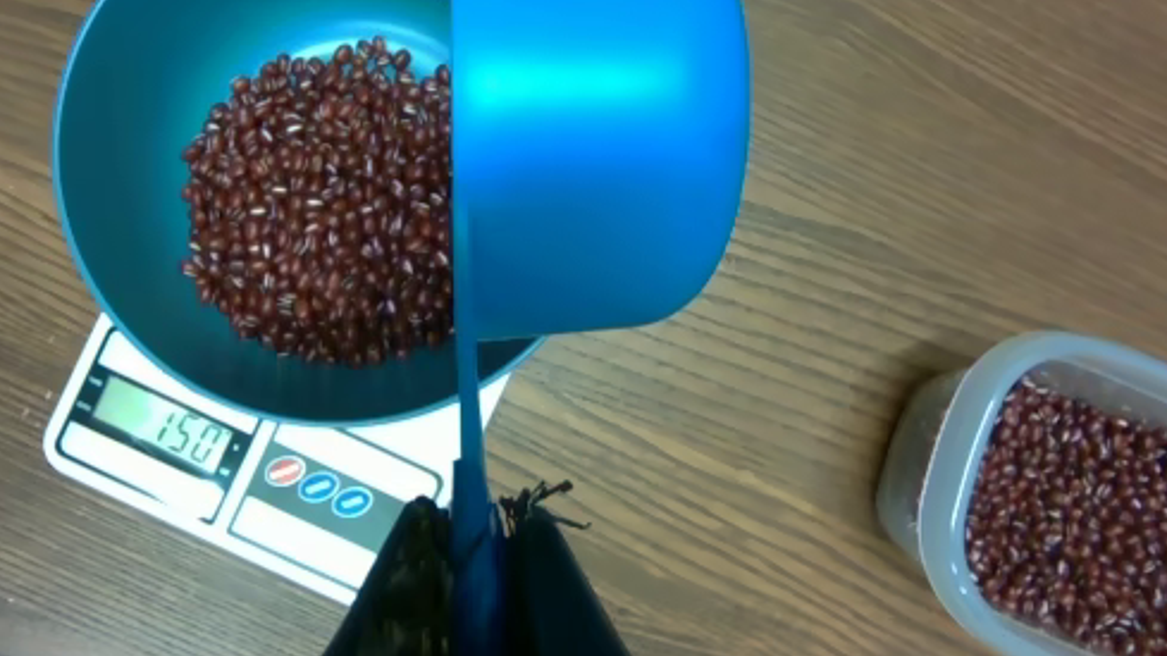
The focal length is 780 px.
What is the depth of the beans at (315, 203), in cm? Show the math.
True span ≈ 11.2 cm
Opposite edges: (314, 59), (318, 362)
Apparent span = √((318 - 314)² + (362 - 59)²) = 303 px
Distance from the camera = focal length × true span / apparent span = 780 × 11.2 / 303 = 28.8 cm
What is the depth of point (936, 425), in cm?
30.1
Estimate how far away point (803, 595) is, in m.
0.330
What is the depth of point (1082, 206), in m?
0.361
